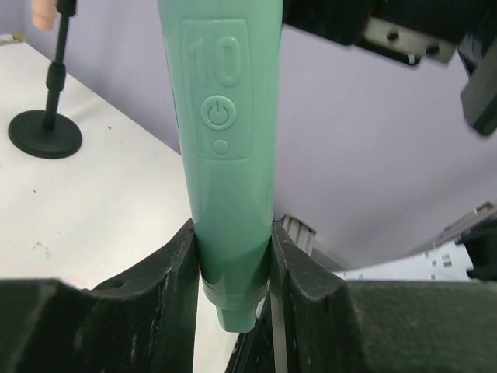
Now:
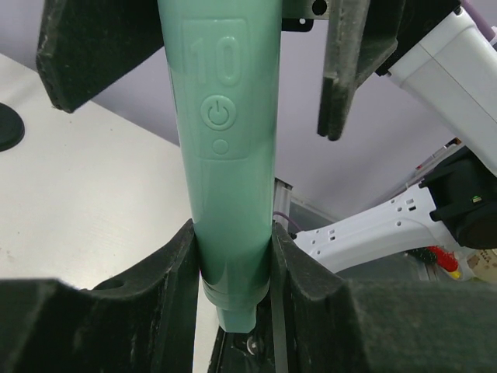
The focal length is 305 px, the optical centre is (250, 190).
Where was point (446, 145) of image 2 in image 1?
[478, 210]
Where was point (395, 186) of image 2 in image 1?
[423, 244]
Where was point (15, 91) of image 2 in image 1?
[80, 109]
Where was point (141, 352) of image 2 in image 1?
on the gripper
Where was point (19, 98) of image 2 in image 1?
[82, 116]
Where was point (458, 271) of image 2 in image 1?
hidden
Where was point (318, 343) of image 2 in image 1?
on the gripper
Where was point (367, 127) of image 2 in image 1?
[398, 182]
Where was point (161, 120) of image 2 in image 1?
hidden
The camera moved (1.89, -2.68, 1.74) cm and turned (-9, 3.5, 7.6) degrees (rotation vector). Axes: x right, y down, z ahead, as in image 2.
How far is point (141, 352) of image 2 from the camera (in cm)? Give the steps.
Same point in image 1: it moves with the camera, so can't triangulate
Depth by eye: about 6.4 cm
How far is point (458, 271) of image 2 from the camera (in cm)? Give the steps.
Same point in image 1: hidden, so can't triangulate
Depth by eye: about 89.7 cm
